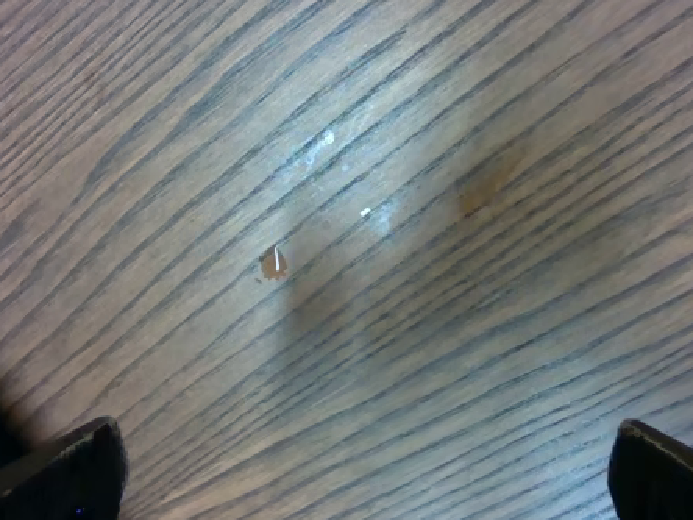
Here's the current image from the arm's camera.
Guess how far the spot at (572,299) is from the lens.
(A) 95 mm
(B) 163 mm
(C) 55 mm
(D) 279 mm
Answer: (B) 163 mm
I'd like to know the distance between the spot at (448,394) and the spot at (300,139).
(A) 100 mm
(B) 192 mm
Answer: (A) 100 mm
For this image, determine the depth of the spot at (448,394).
(A) 121 mm
(B) 175 mm
(C) 254 mm
Answer: (B) 175 mm
Tell me the distance from the viewpoint to the spot at (607,386).
(A) 166 mm
(B) 439 mm
(C) 270 mm
Answer: (A) 166 mm
Quick one: depth of the spot at (300,139)?
(A) 167 mm
(B) 93 mm
(C) 52 mm
Answer: (A) 167 mm
Can you see whether the spot at (258,516) or the spot at (550,364) is farther from the camera?
(A) the spot at (258,516)
(B) the spot at (550,364)
Answer: (A) the spot at (258,516)
Depth reading at the spot at (664,308)?
(A) 229 mm
(B) 159 mm
(C) 330 mm
(D) 476 mm
Answer: (B) 159 mm
